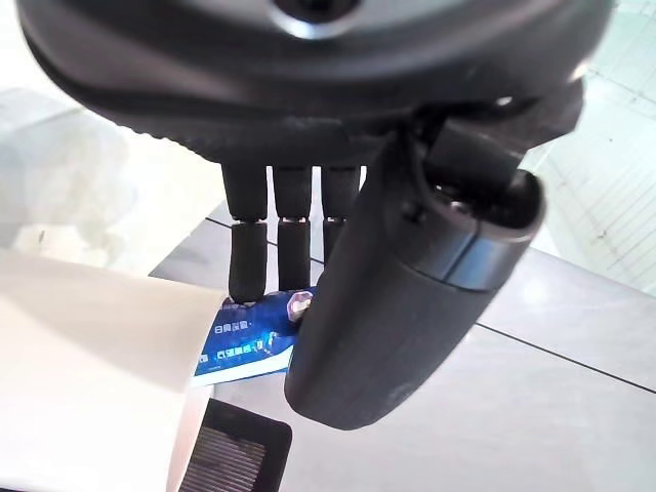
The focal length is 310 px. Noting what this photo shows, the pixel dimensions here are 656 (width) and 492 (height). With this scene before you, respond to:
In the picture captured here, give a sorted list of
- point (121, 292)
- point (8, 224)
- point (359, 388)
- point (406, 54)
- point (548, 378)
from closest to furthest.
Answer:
point (406, 54) < point (359, 388) < point (121, 292) < point (8, 224) < point (548, 378)

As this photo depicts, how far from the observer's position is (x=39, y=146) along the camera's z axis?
0.417 ft

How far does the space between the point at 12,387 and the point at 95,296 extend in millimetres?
26

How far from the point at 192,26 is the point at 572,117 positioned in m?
0.06

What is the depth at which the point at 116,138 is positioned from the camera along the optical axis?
16.7 centimetres

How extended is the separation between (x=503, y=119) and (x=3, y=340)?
4.60 inches

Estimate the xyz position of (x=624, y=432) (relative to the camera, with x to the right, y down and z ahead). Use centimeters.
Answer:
(66.3, 38.9, 66.2)

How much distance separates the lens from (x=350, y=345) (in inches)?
2.37

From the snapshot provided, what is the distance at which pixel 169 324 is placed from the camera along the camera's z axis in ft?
0.27

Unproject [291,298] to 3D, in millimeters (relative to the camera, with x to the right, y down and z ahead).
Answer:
(-10, 12, 89)

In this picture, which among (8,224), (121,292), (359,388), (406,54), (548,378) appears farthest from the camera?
(548,378)

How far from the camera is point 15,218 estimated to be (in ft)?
0.43

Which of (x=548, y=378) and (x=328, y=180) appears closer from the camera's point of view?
(x=328, y=180)

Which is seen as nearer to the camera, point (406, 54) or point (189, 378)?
point (406, 54)

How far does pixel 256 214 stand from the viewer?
0.398ft

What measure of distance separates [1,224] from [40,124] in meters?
0.04

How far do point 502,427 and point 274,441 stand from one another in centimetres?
52.8

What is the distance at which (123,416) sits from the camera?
0.07 m

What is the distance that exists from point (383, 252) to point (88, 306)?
3.21 inches

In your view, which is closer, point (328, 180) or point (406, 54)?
point (406, 54)

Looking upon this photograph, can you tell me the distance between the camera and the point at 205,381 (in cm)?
8.2

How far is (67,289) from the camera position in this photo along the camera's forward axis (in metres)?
0.09

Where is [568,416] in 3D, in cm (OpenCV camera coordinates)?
(52.8, 34.9, 66.1)
